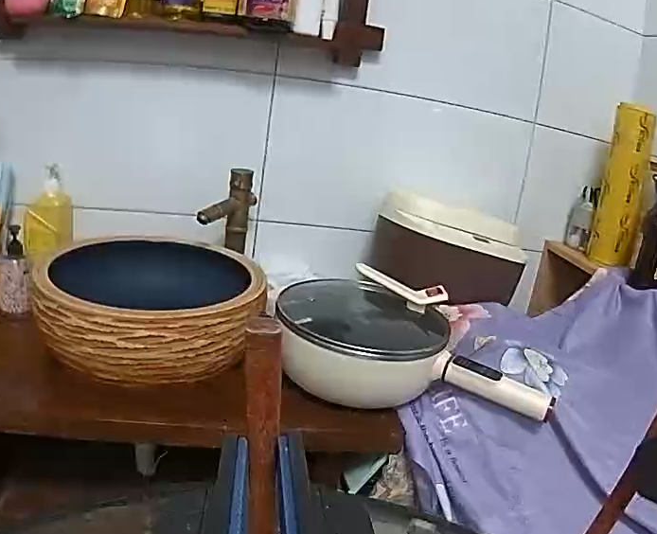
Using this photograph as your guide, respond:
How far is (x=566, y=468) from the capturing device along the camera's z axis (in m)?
0.801

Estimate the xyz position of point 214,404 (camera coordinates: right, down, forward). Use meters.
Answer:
(-0.166, 0.203, 0.827)

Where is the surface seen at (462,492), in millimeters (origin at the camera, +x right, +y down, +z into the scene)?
(208, 336, 815)

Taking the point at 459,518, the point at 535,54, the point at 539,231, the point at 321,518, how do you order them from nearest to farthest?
the point at 321,518 < the point at 459,518 < the point at 535,54 < the point at 539,231

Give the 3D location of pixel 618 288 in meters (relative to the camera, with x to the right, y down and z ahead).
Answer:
(0.591, 0.036, 1.076)

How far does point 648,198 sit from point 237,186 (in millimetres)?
880

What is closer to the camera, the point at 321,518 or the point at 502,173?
the point at 321,518

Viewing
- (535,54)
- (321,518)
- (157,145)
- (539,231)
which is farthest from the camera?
(539,231)

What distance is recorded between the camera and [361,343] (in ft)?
2.715

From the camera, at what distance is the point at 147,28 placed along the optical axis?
954 millimetres

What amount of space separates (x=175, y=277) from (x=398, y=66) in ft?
2.020

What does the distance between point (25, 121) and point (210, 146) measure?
0.380 m

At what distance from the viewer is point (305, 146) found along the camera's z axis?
1156 mm

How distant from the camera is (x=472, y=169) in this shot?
1.253 metres

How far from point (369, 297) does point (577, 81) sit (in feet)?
2.493

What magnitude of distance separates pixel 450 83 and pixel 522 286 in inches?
20.44

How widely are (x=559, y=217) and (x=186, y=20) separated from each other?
37.52 inches

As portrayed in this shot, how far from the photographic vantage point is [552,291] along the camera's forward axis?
4.390 ft

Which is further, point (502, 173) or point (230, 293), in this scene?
point (502, 173)

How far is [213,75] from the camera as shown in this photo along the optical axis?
107.1 cm

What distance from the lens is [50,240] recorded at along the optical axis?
1.019m

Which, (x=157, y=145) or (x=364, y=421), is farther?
(x=157, y=145)

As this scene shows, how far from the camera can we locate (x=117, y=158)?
1077 millimetres
